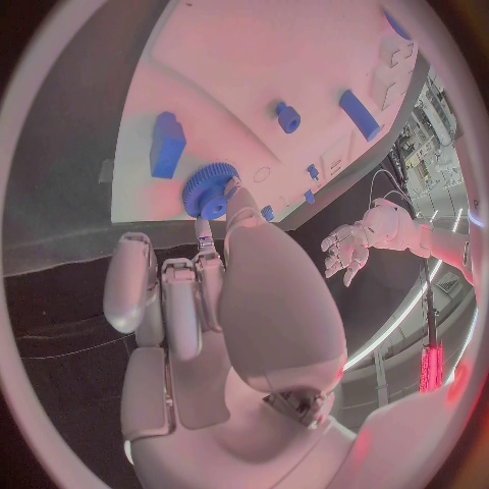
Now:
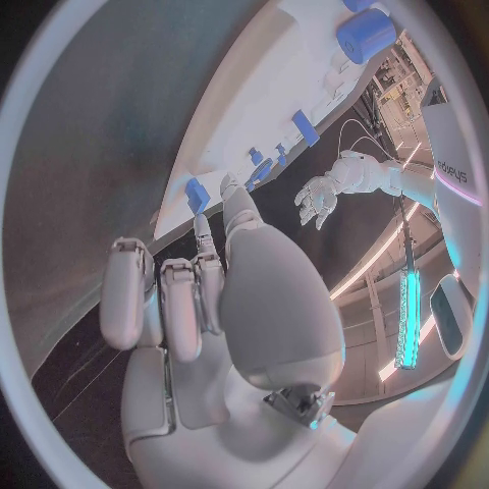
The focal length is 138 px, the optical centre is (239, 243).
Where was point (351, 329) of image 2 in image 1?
[353, 409]
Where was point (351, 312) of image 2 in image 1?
[355, 390]
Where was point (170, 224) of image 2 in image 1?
[147, 204]
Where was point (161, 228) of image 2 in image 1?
[130, 200]
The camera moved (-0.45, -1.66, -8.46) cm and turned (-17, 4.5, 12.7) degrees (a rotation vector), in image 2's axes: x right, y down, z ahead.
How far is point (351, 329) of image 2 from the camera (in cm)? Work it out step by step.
Match in image 1: (353, 409)
Lens distortion: too large to triangulate
Estimated depth ≈ 185.1 cm
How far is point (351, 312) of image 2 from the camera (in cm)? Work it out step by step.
Match in image 1: (355, 390)
Lens distortion: too large to triangulate
Estimated depth ≈ 197.0 cm
